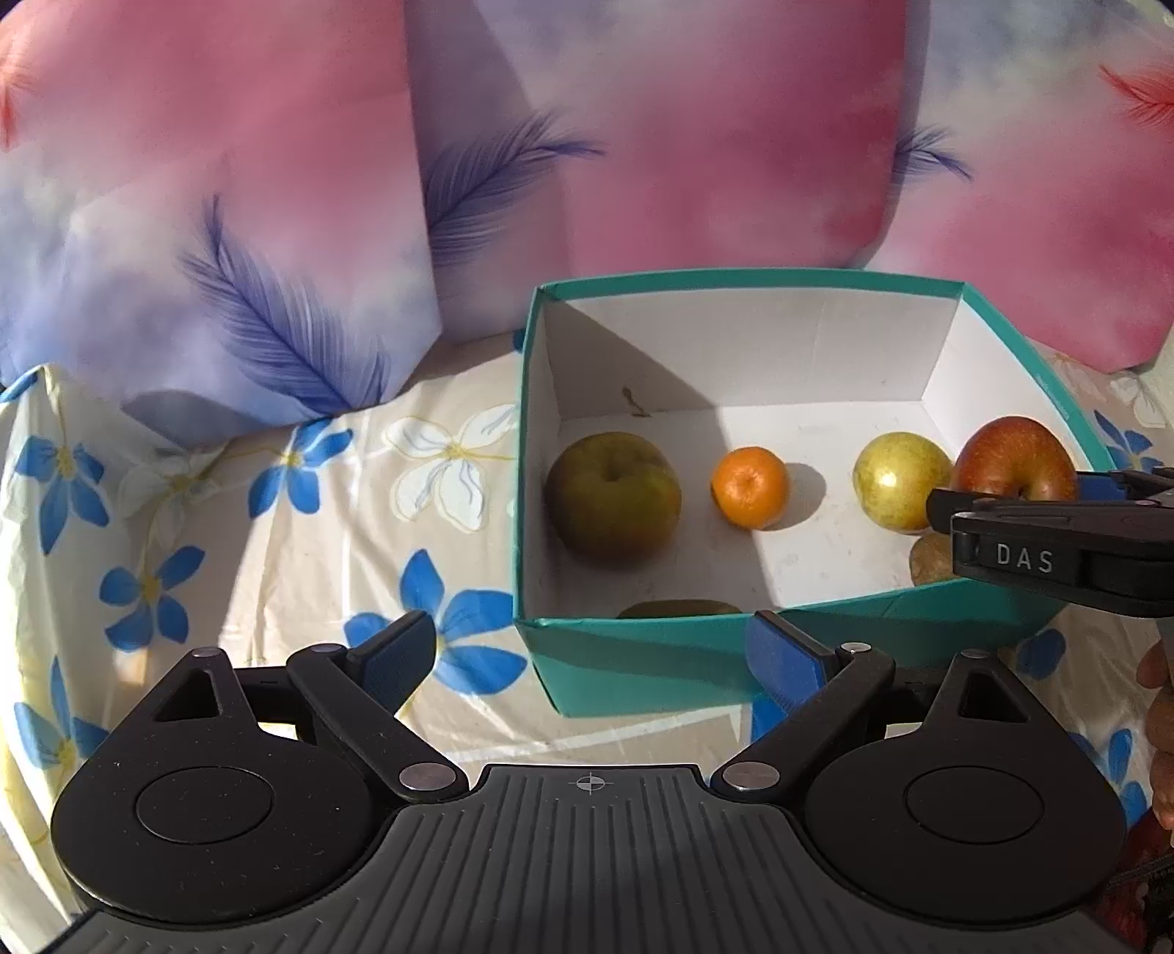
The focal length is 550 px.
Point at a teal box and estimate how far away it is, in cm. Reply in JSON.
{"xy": [645, 660], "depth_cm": 18.2}
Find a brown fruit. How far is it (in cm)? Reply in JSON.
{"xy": [929, 562], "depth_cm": 25.2}
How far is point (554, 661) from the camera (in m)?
0.184
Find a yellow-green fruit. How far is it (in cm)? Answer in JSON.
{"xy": [902, 481], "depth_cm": 26.0}
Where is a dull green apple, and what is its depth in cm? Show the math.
Position in the image: (612, 500)
Edges: (592, 435), (634, 562)
Apparent size = sqrt((634 - 592)^2 + (562 - 435)^2) = 134 px
Physical size: about 6.7 cm
Depth = focal length * physical size / apparent size = 550 * 6.7 / 134 = 27.5 cm
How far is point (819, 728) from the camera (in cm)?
6.8
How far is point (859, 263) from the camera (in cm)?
46.0
